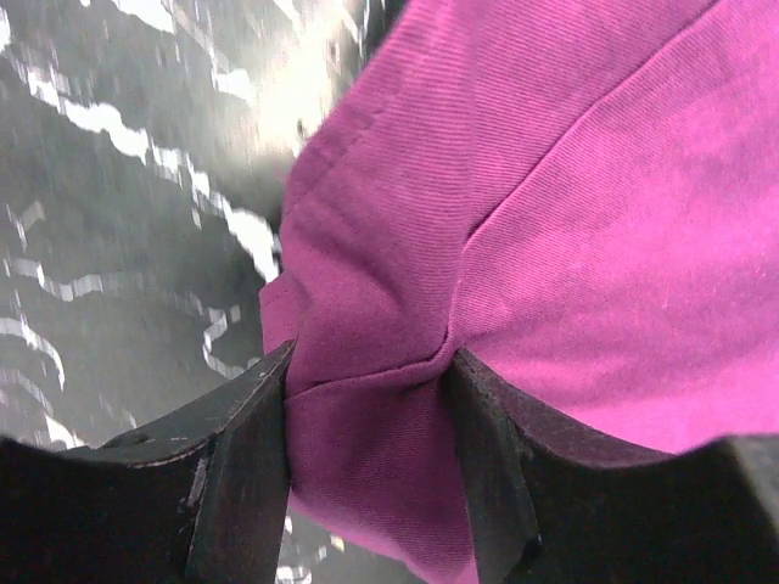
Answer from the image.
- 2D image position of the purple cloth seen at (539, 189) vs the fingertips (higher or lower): higher
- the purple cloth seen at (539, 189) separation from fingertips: 7.2 cm
